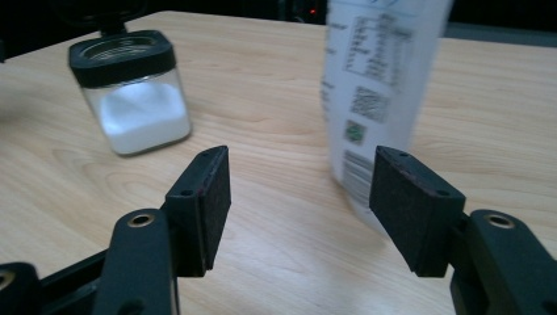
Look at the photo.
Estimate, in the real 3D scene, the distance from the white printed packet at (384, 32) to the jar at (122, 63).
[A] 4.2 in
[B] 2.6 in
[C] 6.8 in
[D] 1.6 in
C
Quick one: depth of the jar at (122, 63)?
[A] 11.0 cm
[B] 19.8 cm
B
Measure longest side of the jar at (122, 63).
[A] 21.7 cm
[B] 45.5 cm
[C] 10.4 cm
C
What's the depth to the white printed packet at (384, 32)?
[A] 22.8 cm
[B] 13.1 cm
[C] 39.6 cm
B
